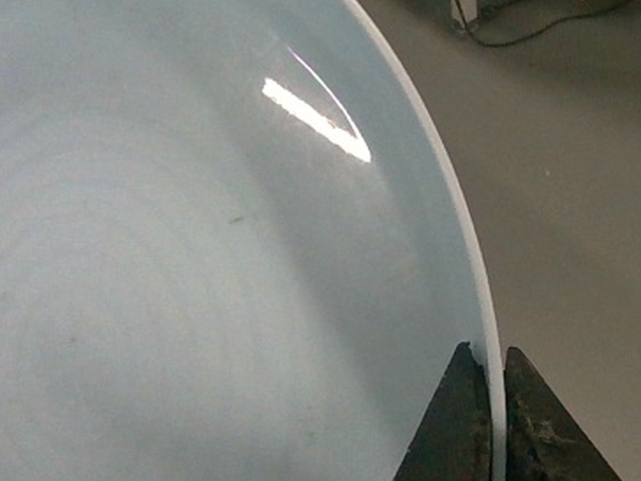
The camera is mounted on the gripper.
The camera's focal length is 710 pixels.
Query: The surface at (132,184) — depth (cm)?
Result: 13.6 cm
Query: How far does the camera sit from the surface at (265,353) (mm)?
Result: 121 mm
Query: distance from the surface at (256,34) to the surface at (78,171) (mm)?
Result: 46 mm
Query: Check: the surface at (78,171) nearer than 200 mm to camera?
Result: yes
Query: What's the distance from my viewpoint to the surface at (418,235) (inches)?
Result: 4.1 in
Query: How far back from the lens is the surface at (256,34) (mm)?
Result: 119 mm
